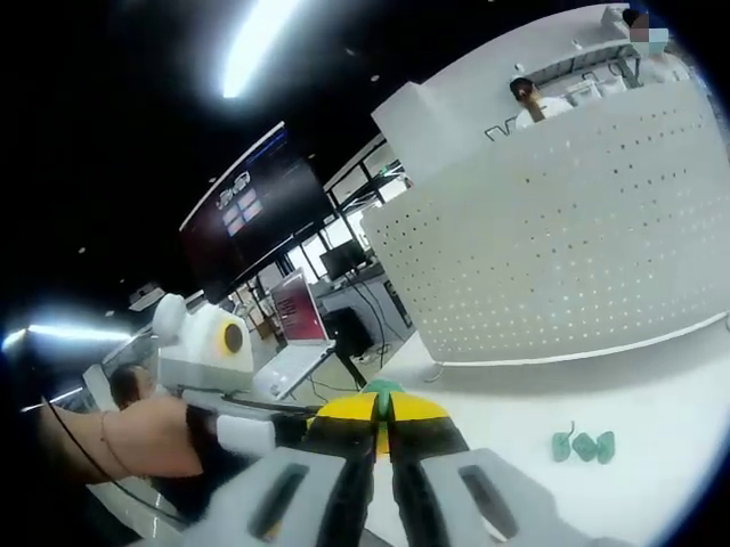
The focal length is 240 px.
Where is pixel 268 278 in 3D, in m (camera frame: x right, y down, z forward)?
(-2.260, -0.017, 4.545)

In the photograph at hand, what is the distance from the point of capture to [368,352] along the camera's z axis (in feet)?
8.71

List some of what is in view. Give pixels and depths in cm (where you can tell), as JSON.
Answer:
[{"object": "pegboard", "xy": [559, 251], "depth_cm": 26.2}, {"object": "table", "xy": [673, 399]}, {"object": "green hooks", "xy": [584, 445]}]

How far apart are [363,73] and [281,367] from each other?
2.69 m

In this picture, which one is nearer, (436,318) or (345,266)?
(436,318)

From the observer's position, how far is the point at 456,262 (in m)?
0.38

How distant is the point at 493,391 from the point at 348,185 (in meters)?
4.69

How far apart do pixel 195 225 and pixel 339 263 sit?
7.663ft

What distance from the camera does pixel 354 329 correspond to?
269.0 cm

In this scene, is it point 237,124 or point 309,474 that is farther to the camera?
point 237,124

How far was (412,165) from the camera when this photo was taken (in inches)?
105.92

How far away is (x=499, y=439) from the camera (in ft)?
0.87

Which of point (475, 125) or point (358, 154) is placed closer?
point (475, 125)

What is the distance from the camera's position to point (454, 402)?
1.287 feet

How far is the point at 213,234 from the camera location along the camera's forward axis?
2.190ft

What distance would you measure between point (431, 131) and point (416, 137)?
20.0 centimetres

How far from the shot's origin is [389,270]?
1.596 feet

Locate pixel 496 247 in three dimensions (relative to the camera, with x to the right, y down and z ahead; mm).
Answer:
(173, -47, 325)
